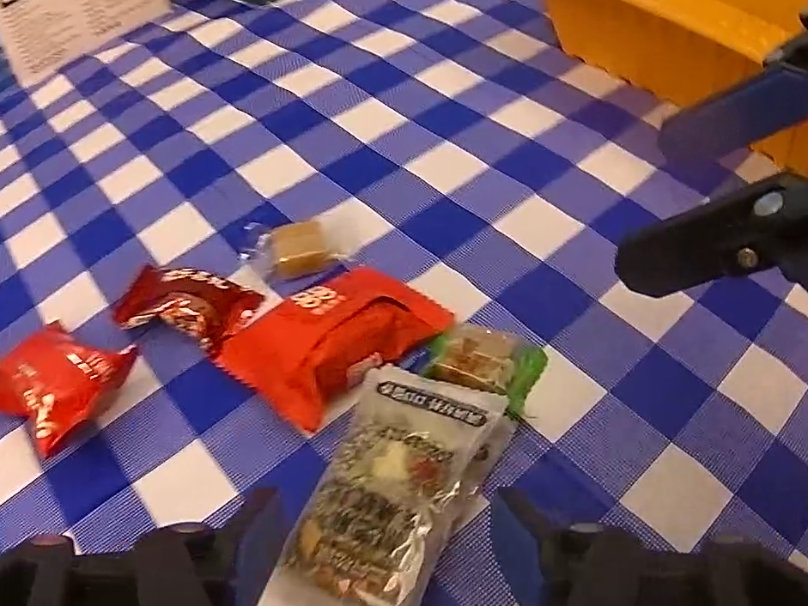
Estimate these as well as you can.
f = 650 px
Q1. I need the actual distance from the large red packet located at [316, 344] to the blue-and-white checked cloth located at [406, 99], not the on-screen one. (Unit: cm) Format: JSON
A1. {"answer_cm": 16.9}

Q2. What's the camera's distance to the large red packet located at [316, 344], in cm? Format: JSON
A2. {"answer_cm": 19.7}

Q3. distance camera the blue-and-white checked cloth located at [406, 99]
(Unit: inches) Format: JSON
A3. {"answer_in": 12.2}

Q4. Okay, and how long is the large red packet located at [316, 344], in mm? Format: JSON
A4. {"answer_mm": 63}

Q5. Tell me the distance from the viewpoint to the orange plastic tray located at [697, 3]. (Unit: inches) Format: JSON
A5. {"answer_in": 14.2}

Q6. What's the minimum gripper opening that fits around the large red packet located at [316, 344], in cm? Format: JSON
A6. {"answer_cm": 3.5}

